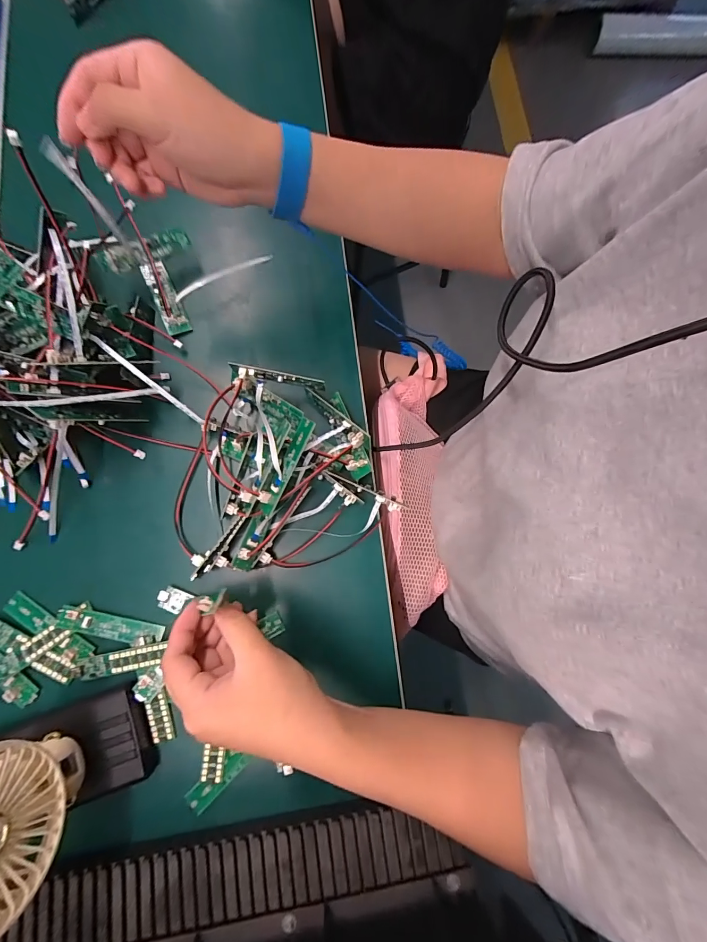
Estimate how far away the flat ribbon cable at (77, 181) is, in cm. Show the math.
Edges: (42, 140), (129, 249)
Physical size ≈ 9.9 cm
Apparent size = sqrt((129 - 42)^2 + (249 - 140)^2) = 139 px
Focal length ≈ 380 px
Depth = focal length * physical size / apparent size = 380 * 9.9 / 139 = 27.1 cm
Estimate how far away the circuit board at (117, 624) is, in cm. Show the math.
Edges: (58, 611), (160, 640)
Physical size ≈ 8.7 cm
Apparent size = sqrt((160 - 58)^2 + (640 - 611)^2) = 106 px
Depth = focal length * physical size / apparent size = 380 * 8.7 / 106 = 31.2 cm
